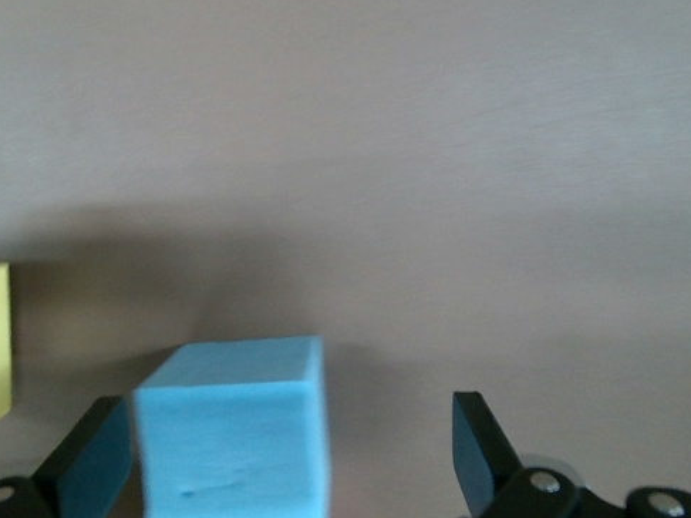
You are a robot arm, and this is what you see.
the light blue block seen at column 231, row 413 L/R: left
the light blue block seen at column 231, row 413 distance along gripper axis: 1 cm
